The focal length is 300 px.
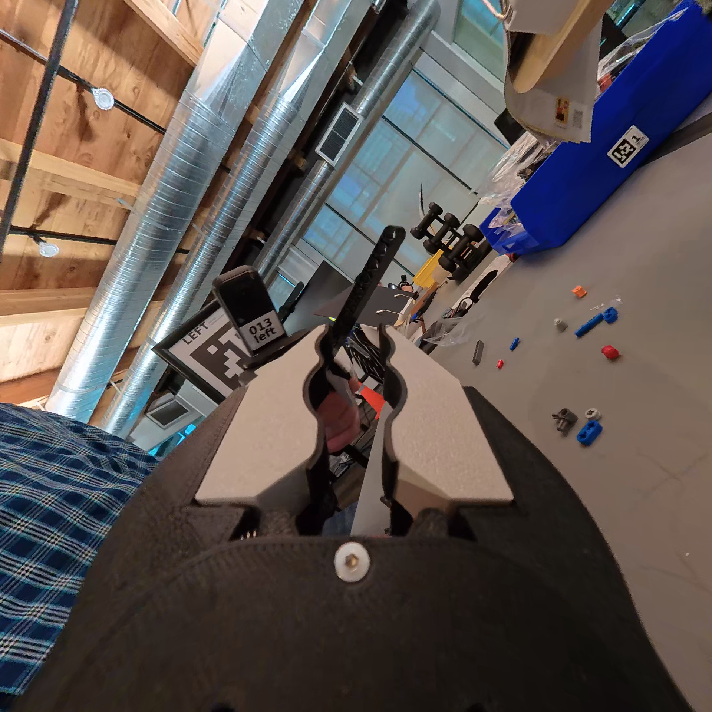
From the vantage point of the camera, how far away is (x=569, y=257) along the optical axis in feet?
1.292

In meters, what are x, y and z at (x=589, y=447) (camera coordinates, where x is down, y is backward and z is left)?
(0.053, -0.173, -0.135)

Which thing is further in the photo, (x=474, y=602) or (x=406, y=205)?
(x=406, y=205)

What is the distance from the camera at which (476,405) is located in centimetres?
8.7

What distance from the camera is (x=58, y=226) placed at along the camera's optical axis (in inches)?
101.26

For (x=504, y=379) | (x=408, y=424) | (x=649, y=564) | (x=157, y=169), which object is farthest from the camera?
(x=157, y=169)

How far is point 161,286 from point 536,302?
462.3cm

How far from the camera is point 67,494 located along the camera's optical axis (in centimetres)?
25.2

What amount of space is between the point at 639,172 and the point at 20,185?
2.861 metres

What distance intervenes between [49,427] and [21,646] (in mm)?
228

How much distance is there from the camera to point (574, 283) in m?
0.332

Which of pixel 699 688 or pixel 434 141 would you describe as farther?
pixel 434 141

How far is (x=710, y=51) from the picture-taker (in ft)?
1.183

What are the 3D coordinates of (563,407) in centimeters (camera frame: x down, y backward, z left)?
(3.7, -21.3, -14.8)

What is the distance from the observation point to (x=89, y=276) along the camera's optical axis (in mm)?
3138

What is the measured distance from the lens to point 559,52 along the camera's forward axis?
0.125 meters

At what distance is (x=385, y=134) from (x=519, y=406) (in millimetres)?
5605

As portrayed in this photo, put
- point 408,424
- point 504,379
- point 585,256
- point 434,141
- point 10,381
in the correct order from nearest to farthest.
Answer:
point 408,424, point 504,379, point 585,256, point 10,381, point 434,141

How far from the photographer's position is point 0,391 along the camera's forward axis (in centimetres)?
308.2

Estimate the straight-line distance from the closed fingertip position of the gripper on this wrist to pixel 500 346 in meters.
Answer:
0.295

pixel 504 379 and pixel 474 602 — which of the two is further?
pixel 504 379

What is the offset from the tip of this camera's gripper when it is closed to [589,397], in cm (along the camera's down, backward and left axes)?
(4.2, -4.7, -15.5)

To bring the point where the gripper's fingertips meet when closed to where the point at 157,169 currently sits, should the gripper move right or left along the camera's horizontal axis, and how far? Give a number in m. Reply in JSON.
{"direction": "left", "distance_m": 1.617}

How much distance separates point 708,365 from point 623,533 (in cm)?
9.5

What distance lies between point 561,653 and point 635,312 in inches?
10.17

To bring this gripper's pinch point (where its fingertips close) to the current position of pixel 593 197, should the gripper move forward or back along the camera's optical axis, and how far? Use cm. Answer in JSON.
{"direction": "forward", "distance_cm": 26.6}

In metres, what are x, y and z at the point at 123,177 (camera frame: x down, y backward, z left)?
(-1.630, -2.727, 2.124)
